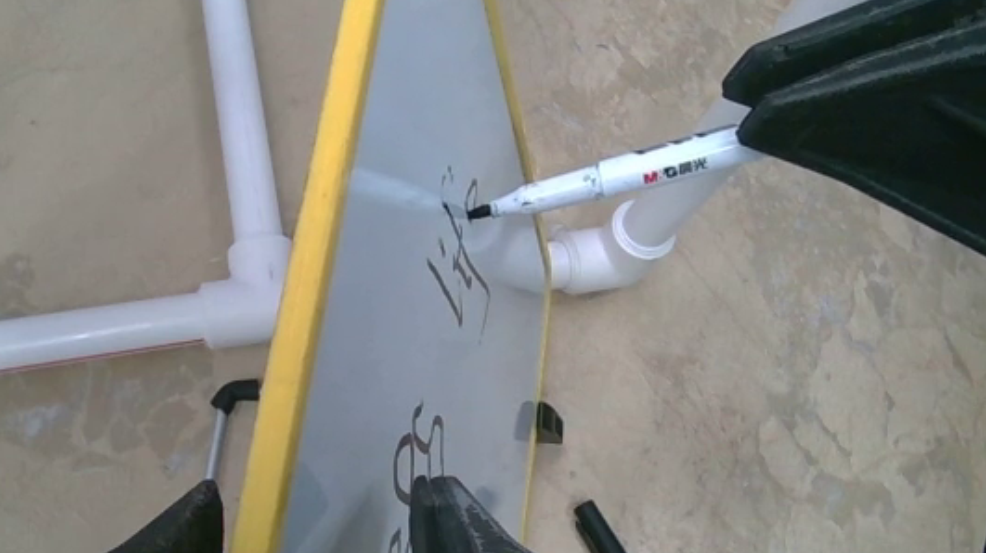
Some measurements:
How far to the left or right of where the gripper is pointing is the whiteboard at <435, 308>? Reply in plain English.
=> 0.9 inches right or so.
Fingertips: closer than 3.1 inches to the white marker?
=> no
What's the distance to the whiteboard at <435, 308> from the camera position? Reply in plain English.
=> It's about 7.4 inches away.
